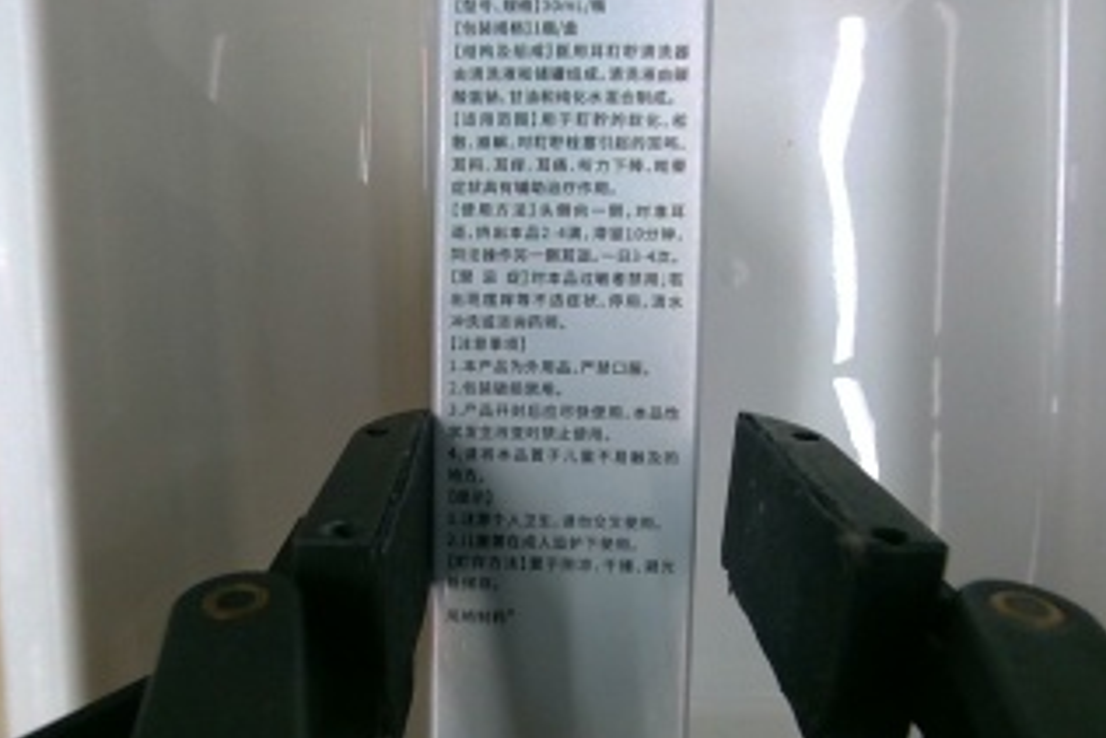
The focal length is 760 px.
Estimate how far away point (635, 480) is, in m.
0.090
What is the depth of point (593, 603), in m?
0.090
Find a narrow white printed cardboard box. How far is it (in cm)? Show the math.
Position in the image: (572, 78)
Edges: (440, 412), (696, 413)
Size in pixels = sqrt((696 - 440)^2 + (413 - 412)^2) = 256 px
True size: about 3.0 cm
Depth = focal length * true size / size in pixels = 760 * 3.0 / 256 = 8.9 cm
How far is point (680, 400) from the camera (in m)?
0.090
